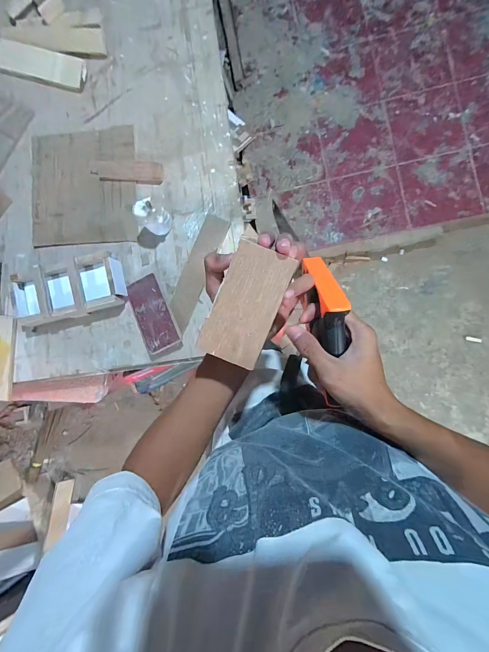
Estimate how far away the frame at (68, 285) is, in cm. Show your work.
Edges: (11, 302), (124, 277)
Physical size ≈ 29.7 cm
Size in pixels = √((124 - 11)² + (302 - 277)²) = 116 px
Focal length ≈ 290 px
Depth = focal length × physical size / size in pixels = 290 × 29.7 / 116 = 74.2 cm
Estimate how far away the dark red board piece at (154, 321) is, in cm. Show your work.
Edges: (137, 280), (167, 353)
Physical size ≈ 20.1 cm
Size in pixels = √((167 - 137)² + (353 - 280)²) = 79 px
Depth = focal length × physical size / size in pixels = 290 × 20.1 / 79 = 73.8 cm
